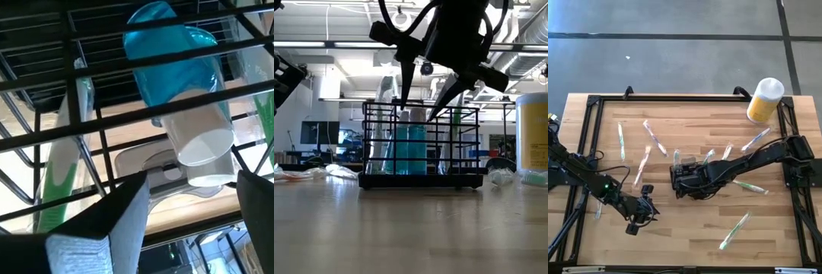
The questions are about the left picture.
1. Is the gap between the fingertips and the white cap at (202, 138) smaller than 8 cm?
Yep
